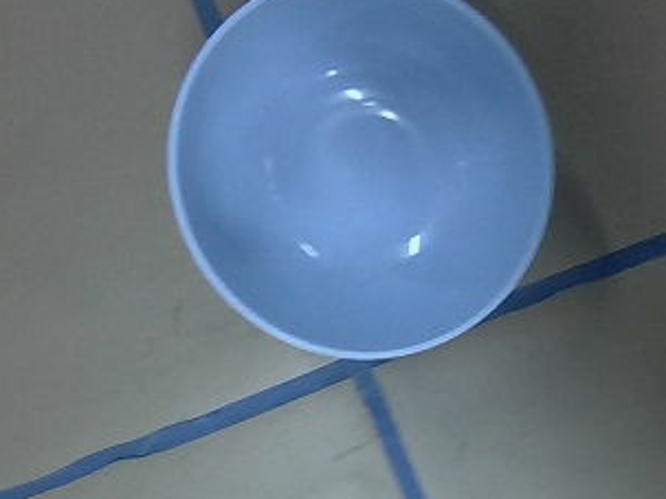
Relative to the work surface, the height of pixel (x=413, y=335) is 52 mm.
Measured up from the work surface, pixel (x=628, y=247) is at 0 mm.
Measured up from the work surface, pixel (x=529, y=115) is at 56 mm.
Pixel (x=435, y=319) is 47 mm above the work surface.
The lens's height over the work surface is 482 mm.
